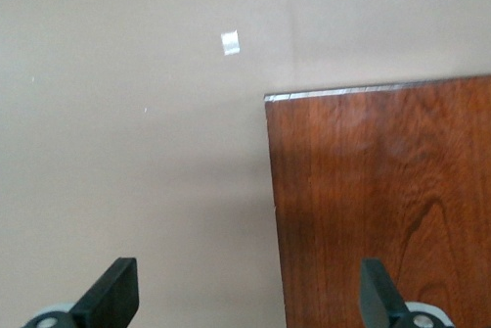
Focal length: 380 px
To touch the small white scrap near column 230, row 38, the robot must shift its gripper 5 cm to the left, 16 cm up and 41 cm forward.
